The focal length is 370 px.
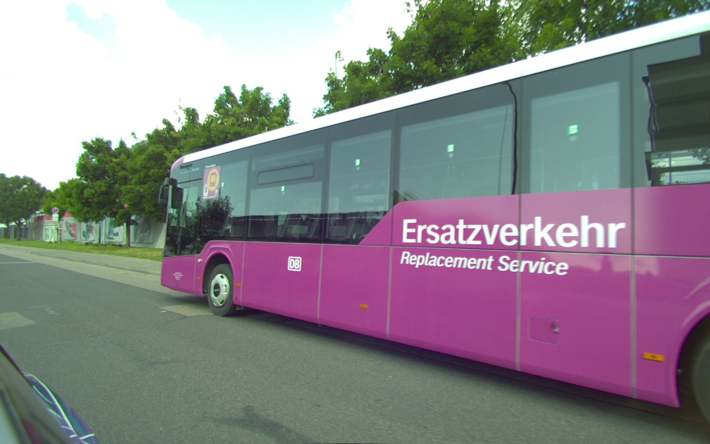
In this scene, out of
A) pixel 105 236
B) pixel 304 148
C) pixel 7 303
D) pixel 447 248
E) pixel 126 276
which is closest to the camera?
pixel 447 248

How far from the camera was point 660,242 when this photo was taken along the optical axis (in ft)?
9.18

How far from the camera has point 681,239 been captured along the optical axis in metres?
2.72

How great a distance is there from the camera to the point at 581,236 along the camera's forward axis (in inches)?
124

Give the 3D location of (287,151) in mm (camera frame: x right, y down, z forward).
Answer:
(-986, -1074, 5896)

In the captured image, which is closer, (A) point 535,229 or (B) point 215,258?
(A) point 535,229

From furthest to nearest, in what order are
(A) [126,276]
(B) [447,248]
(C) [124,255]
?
(C) [124,255] → (A) [126,276] → (B) [447,248]

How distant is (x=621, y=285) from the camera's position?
2910 millimetres

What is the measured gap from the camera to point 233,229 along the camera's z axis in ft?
22.9

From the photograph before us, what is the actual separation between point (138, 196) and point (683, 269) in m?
25.7

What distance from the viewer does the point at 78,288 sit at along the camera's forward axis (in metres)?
10.0

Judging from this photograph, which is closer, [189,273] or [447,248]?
[447,248]

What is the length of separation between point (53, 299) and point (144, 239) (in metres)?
27.0

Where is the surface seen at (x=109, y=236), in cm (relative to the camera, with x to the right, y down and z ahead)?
(-2525, 164, 3881)

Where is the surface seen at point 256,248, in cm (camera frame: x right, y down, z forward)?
(-154, 44, 611)

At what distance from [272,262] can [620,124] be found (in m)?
5.08

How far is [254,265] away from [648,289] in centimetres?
504

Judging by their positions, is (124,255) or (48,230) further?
(48,230)

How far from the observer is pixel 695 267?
2.65 meters

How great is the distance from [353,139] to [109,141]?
104ft

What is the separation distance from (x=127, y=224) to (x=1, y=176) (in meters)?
45.9

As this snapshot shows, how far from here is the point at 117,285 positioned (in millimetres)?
11025

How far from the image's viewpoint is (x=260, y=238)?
7.32m
